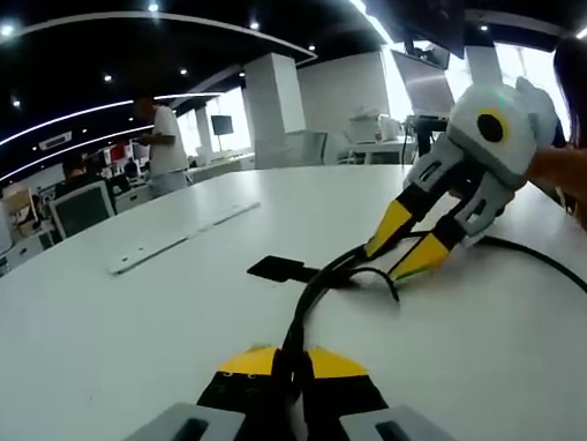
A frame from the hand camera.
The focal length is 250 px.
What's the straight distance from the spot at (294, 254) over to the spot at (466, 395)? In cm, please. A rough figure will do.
I'd say 20 centimetres.
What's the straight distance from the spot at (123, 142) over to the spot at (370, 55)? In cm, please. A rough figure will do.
I'd say 629 centimetres.
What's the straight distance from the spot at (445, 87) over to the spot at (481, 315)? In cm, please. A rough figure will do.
I'd say 99 centimetres.
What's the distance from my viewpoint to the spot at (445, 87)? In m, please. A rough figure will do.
Its depth is about 0.73 metres.
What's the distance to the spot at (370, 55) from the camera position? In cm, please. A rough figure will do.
Depth: 359 centimetres.
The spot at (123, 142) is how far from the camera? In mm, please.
5222 millimetres, roughly.
